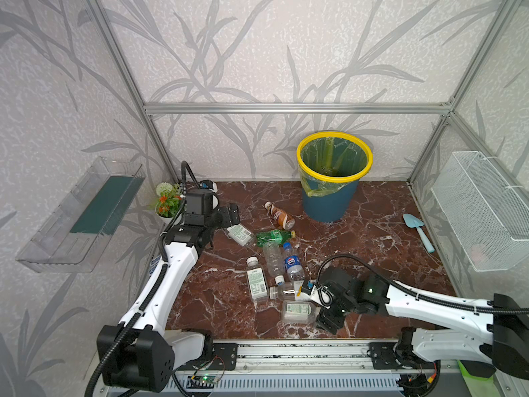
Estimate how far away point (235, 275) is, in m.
0.925
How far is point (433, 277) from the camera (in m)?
0.924
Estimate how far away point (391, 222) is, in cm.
108.1
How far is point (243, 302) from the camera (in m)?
0.863
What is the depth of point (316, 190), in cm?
91.3
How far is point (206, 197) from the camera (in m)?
0.612
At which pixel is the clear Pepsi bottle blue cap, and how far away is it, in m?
(292, 262), 0.895 m
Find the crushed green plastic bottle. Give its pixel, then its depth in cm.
(273, 235), 99.6 cm
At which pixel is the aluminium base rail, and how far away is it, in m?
(381, 352), 0.754 m
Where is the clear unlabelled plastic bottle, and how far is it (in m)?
(273, 251), 0.928 m
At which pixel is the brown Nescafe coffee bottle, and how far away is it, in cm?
(280, 219), 102.8 cm
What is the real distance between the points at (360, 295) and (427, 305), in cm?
13.4
